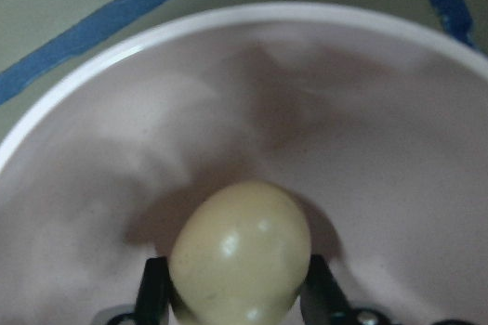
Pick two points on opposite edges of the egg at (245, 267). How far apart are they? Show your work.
Physical size ≈ 4.2 cm
Endpoints: (180, 235), (297, 293)
Size in the image = √((297 − 180)² + (293 − 235)²) = 131 px
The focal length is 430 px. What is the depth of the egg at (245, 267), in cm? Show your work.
Depth = focal length × physical size ÷ size in the image = 430 × 4.2 ÷ 131 = 13.8 cm
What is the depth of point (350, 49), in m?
0.120
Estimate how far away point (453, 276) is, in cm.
14.0
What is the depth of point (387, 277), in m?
0.157
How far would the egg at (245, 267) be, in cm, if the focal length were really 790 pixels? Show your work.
Depth = focal length × physical size ÷ size in the image = 790 × 4.2 ÷ 131 = 25.3 cm
